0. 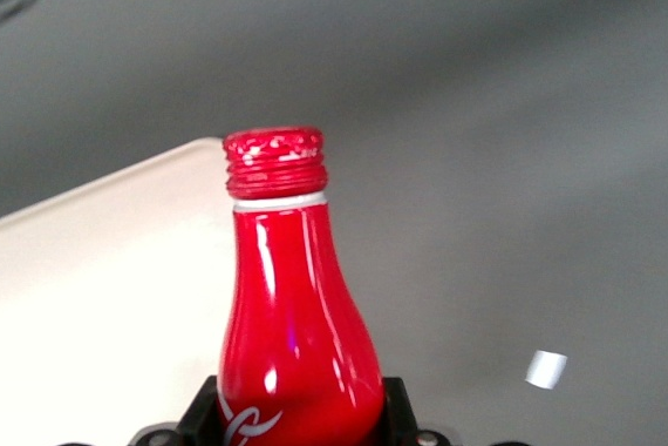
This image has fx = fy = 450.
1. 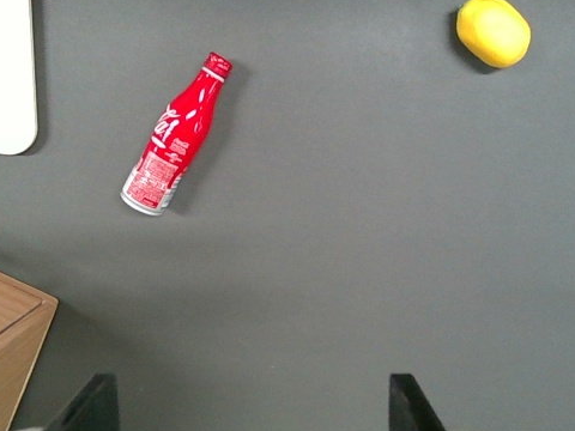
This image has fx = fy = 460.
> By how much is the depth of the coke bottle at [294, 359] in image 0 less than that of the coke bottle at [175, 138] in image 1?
14.4 in
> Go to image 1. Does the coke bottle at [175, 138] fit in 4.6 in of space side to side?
Yep
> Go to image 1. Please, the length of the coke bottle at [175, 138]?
7.3 in
